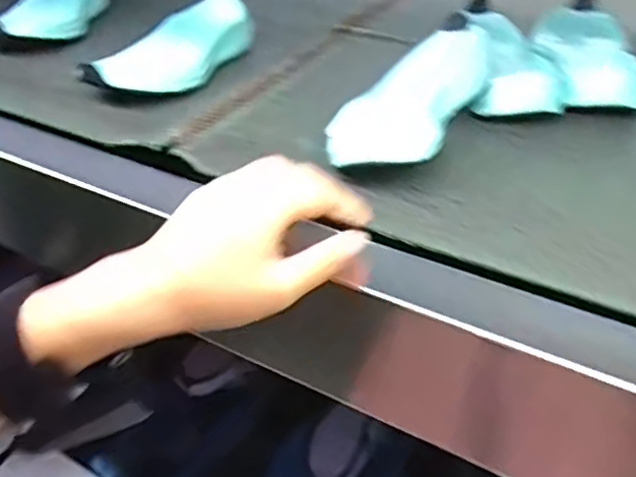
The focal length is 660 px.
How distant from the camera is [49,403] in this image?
308mm

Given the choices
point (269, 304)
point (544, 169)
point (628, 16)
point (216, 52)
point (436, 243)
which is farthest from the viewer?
point (628, 16)

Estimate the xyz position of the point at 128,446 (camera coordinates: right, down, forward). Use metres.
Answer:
(-0.228, 0.250, 0.793)

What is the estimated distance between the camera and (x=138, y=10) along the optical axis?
0.965 m

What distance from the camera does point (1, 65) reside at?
0.689 metres

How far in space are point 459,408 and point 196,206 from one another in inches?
20.00

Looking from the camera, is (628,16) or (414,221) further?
(628,16)

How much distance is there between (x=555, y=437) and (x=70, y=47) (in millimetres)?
676

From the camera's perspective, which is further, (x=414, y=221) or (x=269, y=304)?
(x=414, y=221)

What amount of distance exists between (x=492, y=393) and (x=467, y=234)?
0.397 m

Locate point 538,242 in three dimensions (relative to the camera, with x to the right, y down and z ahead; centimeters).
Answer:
(13.3, 0.2, 39.6)

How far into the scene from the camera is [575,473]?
0.740 meters

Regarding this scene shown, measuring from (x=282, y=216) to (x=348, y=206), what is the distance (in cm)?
4.2

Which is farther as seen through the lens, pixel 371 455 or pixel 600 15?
pixel 371 455

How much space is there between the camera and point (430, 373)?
73.0 cm

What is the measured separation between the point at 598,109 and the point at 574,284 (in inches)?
8.83

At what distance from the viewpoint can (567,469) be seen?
2.436 feet

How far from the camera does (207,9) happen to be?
1.947 feet

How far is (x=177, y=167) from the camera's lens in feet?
1.571

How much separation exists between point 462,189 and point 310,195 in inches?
6.09

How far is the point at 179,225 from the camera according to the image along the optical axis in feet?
1.093

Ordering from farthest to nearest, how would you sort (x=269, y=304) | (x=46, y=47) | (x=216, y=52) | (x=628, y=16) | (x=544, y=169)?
1. (x=628, y=16)
2. (x=46, y=47)
3. (x=216, y=52)
4. (x=544, y=169)
5. (x=269, y=304)

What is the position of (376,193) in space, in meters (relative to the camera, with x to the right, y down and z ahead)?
(0.037, -0.029, 0.416)
